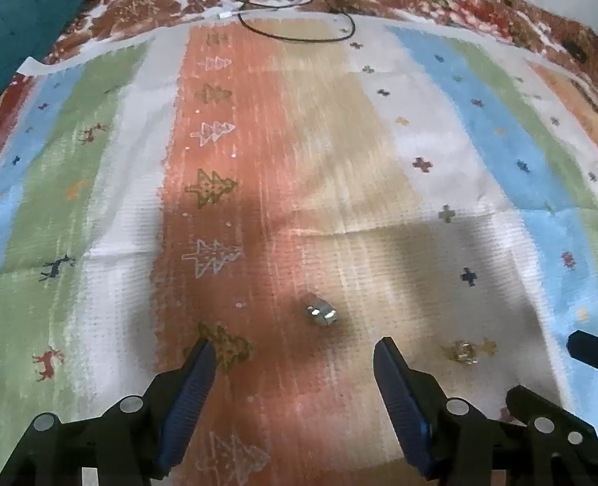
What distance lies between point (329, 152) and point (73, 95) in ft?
1.209

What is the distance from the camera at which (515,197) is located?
0.867 ft

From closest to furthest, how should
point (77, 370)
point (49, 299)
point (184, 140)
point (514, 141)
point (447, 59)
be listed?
point (77, 370) < point (49, 299) < point (184, 140) < point (514, 141) < point (447, 59)

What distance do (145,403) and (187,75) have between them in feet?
1.209

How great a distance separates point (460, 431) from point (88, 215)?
0.946 feet

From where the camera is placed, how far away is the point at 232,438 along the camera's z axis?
157 mm

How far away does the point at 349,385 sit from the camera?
181mm

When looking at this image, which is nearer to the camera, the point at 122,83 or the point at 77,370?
the point at 77,370

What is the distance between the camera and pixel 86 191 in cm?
24.4

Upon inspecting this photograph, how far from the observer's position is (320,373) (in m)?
0.184

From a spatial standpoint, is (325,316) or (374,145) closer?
(325,316)

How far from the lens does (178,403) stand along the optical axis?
3.06 inches

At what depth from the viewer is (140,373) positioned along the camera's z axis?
172mm

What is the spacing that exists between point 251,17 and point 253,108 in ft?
0.864

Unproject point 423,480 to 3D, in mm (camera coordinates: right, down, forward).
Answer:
(81, 150, 150)

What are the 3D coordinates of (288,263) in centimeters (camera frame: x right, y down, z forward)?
(-0.8, 1.4, 22.1)

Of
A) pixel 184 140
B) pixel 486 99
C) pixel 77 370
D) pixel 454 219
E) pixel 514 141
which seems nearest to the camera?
pixel 77 370

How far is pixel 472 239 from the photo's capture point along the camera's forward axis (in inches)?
9.36

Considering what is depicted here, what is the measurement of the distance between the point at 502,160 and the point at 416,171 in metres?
0.122

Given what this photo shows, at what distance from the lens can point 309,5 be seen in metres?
0.465

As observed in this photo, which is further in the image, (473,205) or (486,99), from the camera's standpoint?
(486,99)

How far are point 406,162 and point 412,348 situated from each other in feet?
0.546

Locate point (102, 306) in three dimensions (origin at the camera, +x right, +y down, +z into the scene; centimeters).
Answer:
(-14.0, 4.3, 19.2)
